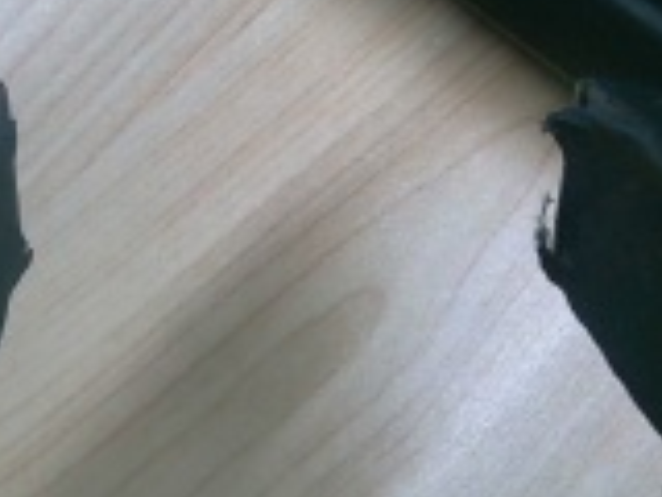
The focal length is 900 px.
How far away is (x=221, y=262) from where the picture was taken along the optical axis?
145 millimetres

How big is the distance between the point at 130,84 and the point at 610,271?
0.083 m

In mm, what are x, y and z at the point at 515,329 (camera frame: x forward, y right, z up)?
(152, 29, -13)

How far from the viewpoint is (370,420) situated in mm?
146

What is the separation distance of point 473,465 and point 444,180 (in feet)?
0.151

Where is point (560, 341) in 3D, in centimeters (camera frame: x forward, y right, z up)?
(15.3, 3.7, -1.5)

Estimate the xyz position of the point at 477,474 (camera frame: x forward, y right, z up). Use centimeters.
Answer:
(14.8, 2.2, -3.5)

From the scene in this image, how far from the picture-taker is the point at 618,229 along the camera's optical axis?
3.87 inches

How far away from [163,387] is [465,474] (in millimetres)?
49

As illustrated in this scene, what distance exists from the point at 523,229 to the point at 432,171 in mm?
18

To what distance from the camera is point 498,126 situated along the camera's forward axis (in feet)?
0.515

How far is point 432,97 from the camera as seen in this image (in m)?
0.156

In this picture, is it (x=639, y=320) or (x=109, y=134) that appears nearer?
(x=639, y=320)

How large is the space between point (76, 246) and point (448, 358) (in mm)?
62

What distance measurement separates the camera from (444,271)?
15.2 cm

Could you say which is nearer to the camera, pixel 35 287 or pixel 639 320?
pixel 639 320

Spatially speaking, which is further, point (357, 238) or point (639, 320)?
point (357, 238)

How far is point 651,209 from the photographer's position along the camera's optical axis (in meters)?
0.092

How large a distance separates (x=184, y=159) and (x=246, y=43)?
0.023 metres

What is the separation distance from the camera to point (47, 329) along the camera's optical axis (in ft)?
0.452

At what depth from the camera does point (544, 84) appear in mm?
160
